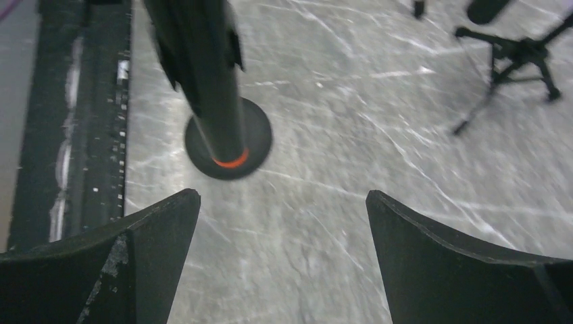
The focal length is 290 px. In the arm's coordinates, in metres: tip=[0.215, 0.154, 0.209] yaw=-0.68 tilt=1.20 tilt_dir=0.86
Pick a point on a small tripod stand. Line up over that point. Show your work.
Small tripod stand: at (526, 50)
Where the gripper would land: (273, 233)
Offset right in the image ≈ 0.300 m
Offset up in the image ≈ 0.210 m
Image right, in the arm's axes = (cos(yaw), sin(yaw)) = (cos(-0.68), sin(-0.68)) = (0.778, -0.629)
Image up, in the arm's axes = (-sin(yaw), cos(yaw)) = (0.629, 0.778)
Move = offset right · image right + offset up · image up = 0.300 · (0.778, -0.629) + 0.210 · (0.629, 0.778) = (0.365, -0.025) m
New position = tip + move = (0.215, 0.154) + (0.365, -0.025) = (0.580, 0.129) m
Length of the move = √(0.365² + (-0.025)²) = 0.366 m
Lined up before the move (within 0.02 m)? 0.366 ≥ 0.02, so no
